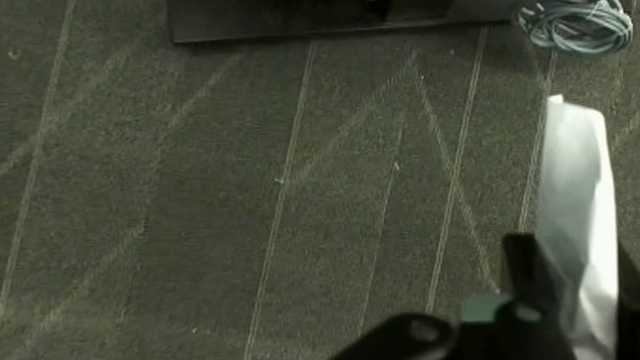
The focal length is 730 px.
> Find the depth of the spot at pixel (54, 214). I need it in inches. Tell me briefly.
39.3in.
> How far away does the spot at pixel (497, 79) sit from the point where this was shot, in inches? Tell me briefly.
Approximately 39.6in.
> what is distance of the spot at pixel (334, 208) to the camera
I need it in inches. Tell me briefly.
Approximately 39.4in.
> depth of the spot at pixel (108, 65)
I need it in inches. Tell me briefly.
39.3in, roughly.
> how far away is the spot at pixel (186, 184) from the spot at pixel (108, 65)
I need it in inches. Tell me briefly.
~7.2in
